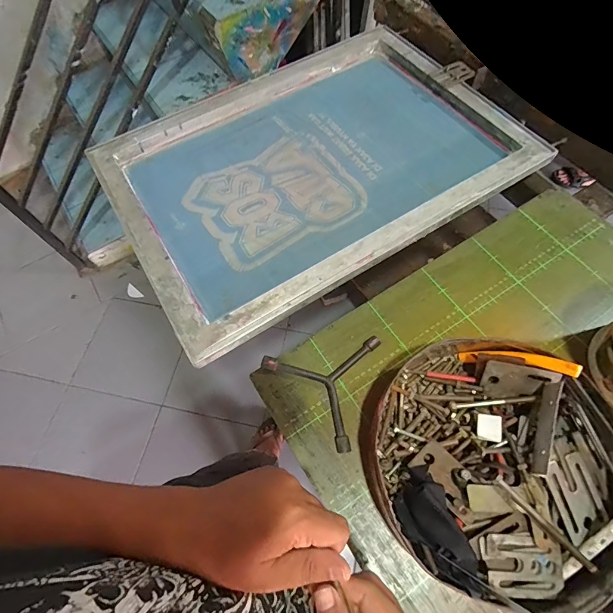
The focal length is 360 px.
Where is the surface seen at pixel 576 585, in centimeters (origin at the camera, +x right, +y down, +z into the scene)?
(26.3, 27.3, 35.5)

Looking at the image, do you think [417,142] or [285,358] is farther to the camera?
[417,142]

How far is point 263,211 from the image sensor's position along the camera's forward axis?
607mm

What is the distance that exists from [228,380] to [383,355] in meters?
0.979

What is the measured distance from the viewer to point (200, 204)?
0.621 meters

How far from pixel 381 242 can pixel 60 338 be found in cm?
150.8

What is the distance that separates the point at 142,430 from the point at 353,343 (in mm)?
1185

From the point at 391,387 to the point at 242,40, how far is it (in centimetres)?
131.3

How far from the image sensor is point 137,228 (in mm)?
572

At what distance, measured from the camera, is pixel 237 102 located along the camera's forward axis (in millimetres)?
701

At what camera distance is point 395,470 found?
42.4 centimetres

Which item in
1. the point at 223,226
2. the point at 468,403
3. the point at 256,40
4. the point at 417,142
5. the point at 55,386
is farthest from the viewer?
the point at 55,386

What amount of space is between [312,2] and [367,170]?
105.3 cm

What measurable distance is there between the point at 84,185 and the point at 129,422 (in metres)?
1.087

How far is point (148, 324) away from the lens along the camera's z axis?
1515 mm

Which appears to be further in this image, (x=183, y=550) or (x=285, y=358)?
(x=285, y=358)

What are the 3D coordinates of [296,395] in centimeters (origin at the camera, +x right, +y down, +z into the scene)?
(-1.4, 11.8, 48.0)

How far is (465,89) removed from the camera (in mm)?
681

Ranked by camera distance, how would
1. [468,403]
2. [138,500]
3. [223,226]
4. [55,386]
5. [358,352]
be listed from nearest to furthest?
[138,500]
[468,403]
[358,352]
[223,226]
[55,386]

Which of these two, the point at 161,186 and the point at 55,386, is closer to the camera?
the point at 161,186

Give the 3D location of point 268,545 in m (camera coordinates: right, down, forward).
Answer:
(-0.025, 0.155, 0.236)

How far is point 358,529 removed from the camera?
1.356 feet

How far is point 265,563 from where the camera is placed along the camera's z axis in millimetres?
236
